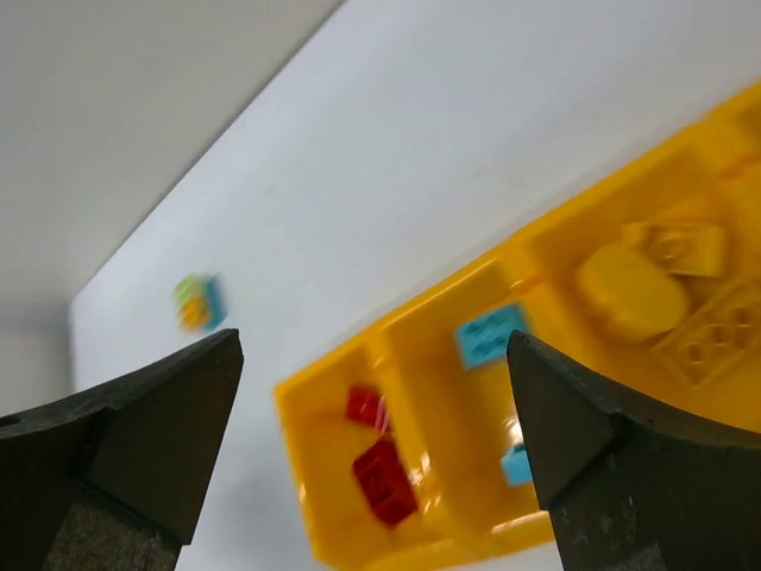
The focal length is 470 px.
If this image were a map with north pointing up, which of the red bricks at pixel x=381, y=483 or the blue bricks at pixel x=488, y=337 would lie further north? the blue bricks
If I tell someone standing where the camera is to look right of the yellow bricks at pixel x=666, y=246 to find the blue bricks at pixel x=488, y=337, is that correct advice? no
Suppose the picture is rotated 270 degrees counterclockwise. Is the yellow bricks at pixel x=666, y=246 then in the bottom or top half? bottom
